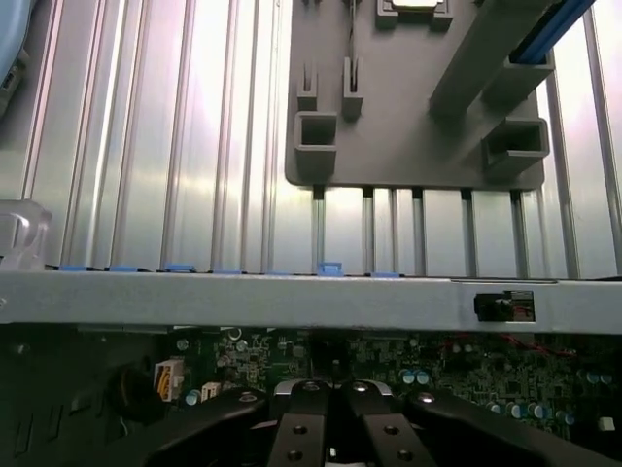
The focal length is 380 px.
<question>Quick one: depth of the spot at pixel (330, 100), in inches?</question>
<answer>12.4 in</answer>
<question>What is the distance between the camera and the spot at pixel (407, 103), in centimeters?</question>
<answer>31.7 cm</answer>
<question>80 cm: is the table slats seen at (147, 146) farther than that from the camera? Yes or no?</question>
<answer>No</answer>
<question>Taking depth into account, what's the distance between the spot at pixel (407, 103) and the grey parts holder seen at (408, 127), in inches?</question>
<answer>0.9 in</answer>
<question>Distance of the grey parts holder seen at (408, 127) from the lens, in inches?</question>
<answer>12.3 in</answer>
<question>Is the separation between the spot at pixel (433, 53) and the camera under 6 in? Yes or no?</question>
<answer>No</answer>
